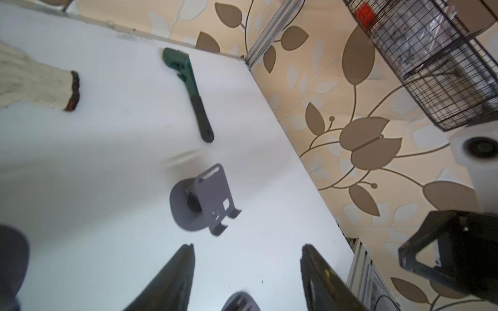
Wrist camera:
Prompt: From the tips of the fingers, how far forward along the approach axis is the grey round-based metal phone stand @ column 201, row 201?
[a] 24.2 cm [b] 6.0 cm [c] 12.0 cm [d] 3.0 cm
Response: [c] 12.0 cm

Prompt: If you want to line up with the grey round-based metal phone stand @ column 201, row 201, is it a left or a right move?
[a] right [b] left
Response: [b] left

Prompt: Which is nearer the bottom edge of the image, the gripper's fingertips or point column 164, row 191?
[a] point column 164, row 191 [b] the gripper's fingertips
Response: [b] the gripper's fingertips

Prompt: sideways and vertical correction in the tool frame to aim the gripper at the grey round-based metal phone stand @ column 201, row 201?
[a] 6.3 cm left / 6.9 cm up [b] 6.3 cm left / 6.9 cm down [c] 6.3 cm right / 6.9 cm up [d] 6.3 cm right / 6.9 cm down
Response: [b] 6.3 cm left / 6.9 cm down

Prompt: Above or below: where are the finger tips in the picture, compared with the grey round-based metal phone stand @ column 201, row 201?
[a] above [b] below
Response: [b] below

